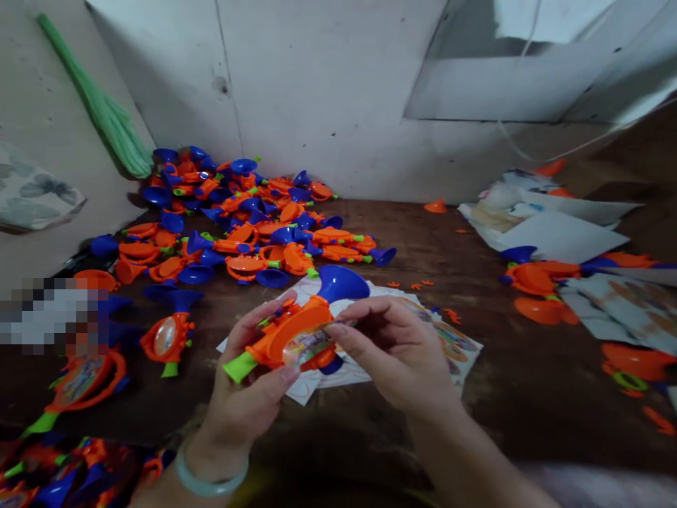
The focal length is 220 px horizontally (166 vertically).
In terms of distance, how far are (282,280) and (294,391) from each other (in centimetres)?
23.0

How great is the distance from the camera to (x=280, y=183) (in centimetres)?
69.1

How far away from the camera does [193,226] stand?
1.977 feet

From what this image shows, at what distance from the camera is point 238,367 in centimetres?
16.2

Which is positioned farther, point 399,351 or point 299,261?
point 299,261

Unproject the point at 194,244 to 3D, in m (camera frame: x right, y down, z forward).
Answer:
(-0.307, -0.028, 0.426)

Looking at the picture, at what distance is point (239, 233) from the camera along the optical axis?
49.9cm

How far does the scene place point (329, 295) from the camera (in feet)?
0.80

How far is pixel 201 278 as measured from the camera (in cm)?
41.2

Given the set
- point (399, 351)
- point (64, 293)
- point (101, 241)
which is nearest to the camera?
point (399, 351)

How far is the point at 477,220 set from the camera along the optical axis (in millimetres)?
765

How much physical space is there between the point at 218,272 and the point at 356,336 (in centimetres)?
37.8

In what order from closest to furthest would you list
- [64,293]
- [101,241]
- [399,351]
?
1. [399,351]
2. [64,293]
3. [101,241]

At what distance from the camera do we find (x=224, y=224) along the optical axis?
570 mm

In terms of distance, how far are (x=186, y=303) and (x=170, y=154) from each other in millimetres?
609

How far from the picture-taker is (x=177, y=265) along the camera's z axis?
0.42 metres

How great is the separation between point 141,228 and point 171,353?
0.42 m

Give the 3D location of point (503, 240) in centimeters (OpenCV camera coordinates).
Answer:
(42.8, -5.0, 69.7)

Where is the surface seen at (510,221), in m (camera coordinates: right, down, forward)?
(0.441, -0.113, 0.692)

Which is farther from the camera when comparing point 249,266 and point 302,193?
point 302,193

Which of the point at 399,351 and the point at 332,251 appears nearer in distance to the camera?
the point at 399,351

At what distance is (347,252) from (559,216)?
509 millimetres

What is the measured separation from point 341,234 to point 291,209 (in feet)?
0.62
